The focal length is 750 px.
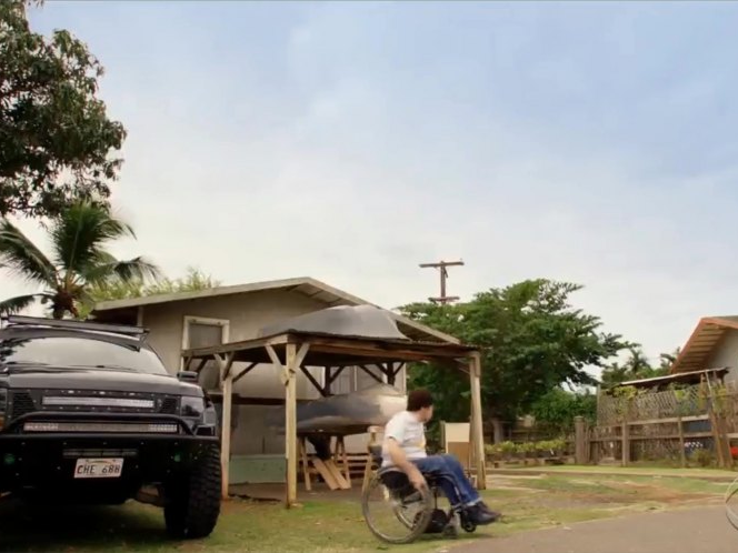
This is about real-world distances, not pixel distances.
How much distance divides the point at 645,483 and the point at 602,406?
32.8 ft

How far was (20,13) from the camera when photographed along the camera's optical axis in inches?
453

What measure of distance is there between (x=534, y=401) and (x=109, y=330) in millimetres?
25452

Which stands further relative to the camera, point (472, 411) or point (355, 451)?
point (355, 451)

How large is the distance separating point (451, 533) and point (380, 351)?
17.7 feet

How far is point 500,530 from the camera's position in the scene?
277 inches

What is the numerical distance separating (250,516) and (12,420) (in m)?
3.99

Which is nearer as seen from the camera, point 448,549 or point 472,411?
point 448,549

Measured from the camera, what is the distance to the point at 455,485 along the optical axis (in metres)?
6.51

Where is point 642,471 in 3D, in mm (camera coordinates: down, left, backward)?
(4365, -6131, -16543)

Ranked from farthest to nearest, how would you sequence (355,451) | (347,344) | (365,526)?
(355,451) → (347,344) → (365,526)

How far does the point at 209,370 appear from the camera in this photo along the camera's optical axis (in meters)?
14.3

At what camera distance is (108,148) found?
1272 cm

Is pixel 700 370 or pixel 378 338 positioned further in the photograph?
pixel 700 370

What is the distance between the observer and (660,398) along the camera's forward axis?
19.1m

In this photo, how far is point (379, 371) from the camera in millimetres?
16406

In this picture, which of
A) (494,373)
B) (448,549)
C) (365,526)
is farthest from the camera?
(494,373)

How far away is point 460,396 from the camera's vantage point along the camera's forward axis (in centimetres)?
3231

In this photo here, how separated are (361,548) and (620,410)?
16519 millimetres

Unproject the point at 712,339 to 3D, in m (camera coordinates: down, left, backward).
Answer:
(2.10, -11.52, -24.70)

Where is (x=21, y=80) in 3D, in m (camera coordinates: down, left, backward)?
(-2.95, 5.22, -11.39)

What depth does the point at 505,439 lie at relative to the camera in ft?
102

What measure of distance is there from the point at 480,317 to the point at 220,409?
20034mm
